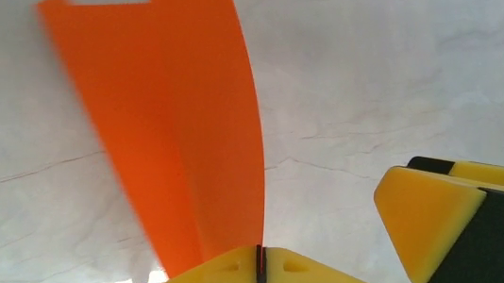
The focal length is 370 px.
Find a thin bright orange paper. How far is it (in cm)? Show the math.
Position in the image: (160, 71)
Edge pixels: (88, 112), (247, 53)
Size in pixels = sqrt((247 - 88)^2 + (112 - 53)^2) = 170 px
Actual size: about 9.9 cm
Depth = focal length * actual size / size in pixels = 370 * 9.9 / 170 = 21.5 cm
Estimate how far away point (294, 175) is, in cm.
26.1
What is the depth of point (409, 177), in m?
0.123
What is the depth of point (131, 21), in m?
0.187
